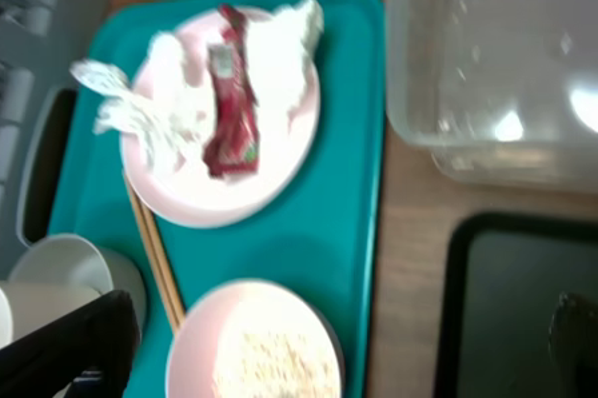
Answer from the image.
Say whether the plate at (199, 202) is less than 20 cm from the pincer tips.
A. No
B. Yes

A.

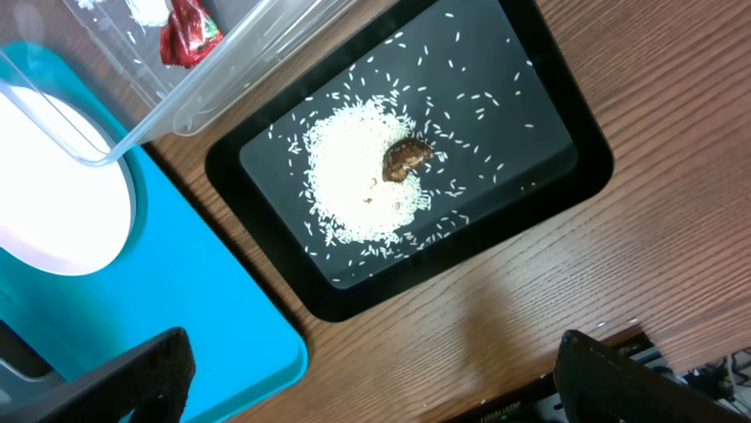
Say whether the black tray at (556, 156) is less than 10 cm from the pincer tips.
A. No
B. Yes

A.

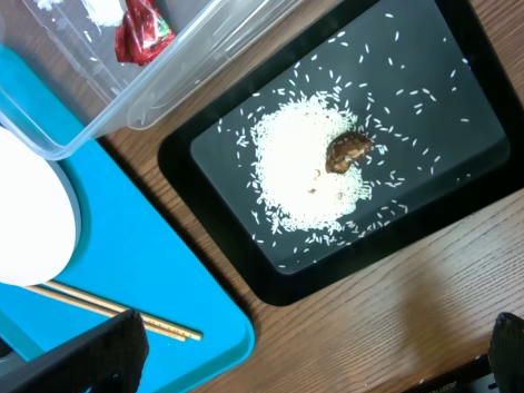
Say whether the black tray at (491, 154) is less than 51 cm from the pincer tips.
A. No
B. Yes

B.

